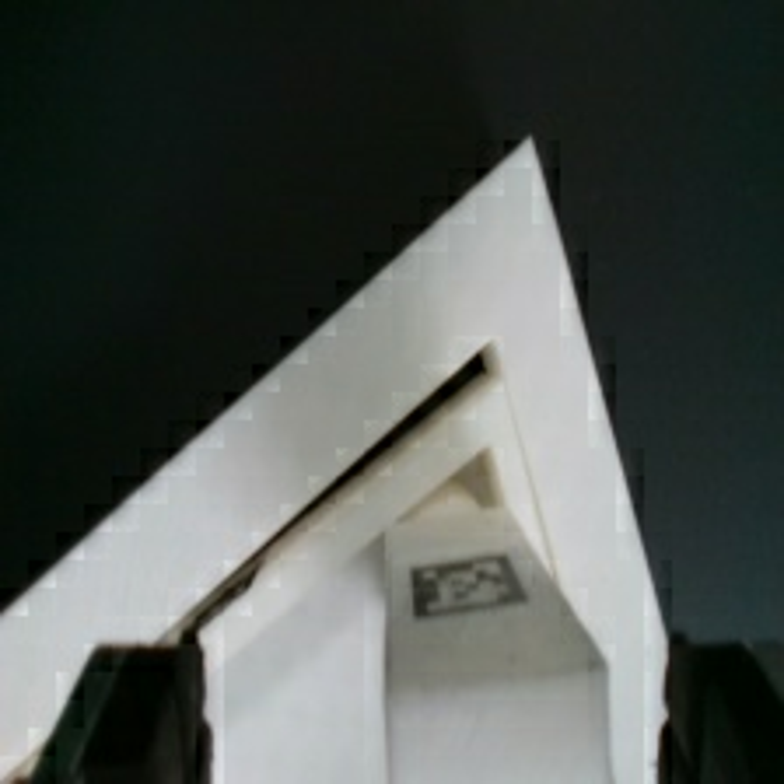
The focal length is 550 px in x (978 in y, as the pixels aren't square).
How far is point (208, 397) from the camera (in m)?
0.161
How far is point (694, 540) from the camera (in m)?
0.166
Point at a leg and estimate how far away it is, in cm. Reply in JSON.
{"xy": [467, 586], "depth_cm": 11.1}
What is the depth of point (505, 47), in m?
0.158
